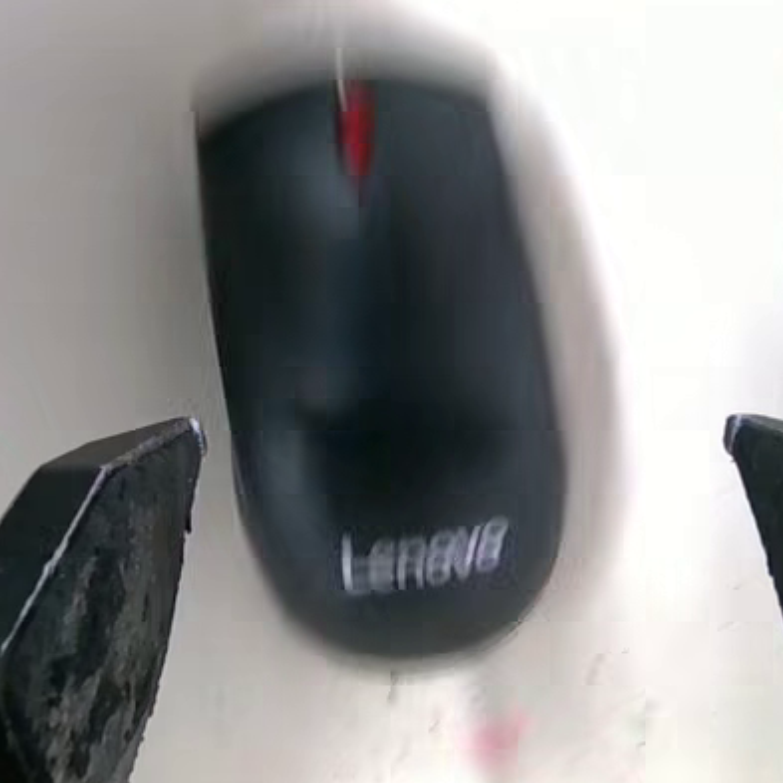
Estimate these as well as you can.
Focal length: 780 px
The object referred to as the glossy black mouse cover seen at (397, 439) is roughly 0.102 m long.
